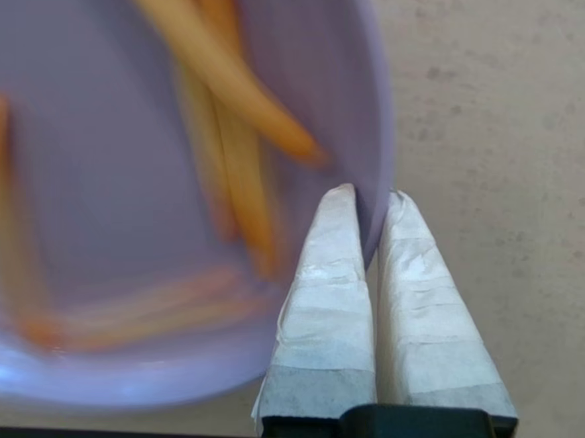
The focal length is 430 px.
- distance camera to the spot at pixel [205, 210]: 14.6 cm
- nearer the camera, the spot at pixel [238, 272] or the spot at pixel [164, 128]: the spot at pixel [164, 128]
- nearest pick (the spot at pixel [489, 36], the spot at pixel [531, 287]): the spot at pixel [489, 36]
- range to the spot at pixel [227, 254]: 15.4 cm
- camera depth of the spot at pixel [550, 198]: 13.4 cm
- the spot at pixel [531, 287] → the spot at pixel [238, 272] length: 11.1 cm
